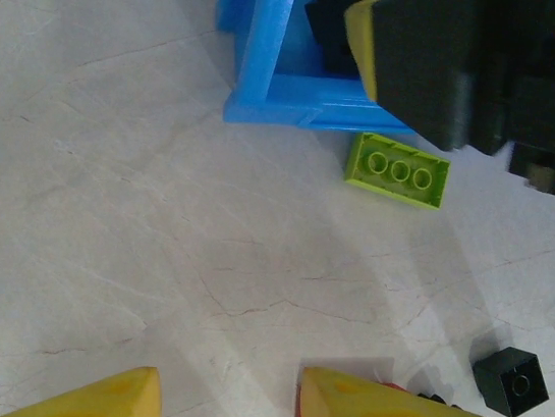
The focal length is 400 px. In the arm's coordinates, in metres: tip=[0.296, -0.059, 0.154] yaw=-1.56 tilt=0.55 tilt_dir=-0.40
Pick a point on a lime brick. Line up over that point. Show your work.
Lime brick: pixel (398, 169)
Spot straight below the gripper: (172, 311)
Gap right in the picture ~ 0.138 m
Gap up in the picture ~ 0.084 m
Picture right, in the arm's axes = (cos(yaw), sin(yaw)) = (cos(-1.56), sin(-1.56)) = (0.011, -1.000)
Picture up, in the arm's axes = (-sin(yaw), cos(yaw)) = (1.000, 0.011)
Move = gap right * picture right + gap up * picture up = 0.138 * (0.011, -1.000) + 0.084 * (1.000, 0.011) = (0.086, -0.137) m
New position = tip + move = (0.296, -0.059) + (0.086, -0.137) = (0.382, -0.196) m
Length of the move = sqrt(0.086**2 + (-0.137)**2) = 0.162 m
Lined up already (within 0.02 m)? 0.162 >= 0.02, so no
